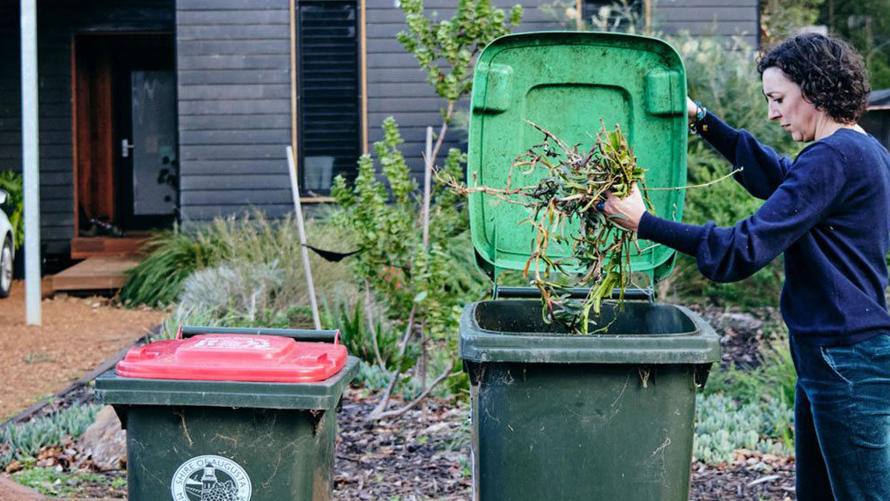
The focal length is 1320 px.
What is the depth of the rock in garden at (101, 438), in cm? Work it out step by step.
Edges: (106, 405), (105, 471)
Actual span ≈ 27.0 cm
Span in pixels = √((106 - 105)² + (471 - 405)²) = 66 px
Distance = focal length × actual span / span in pixels = 1320 × 27.0 / 66 = 540.0 cm
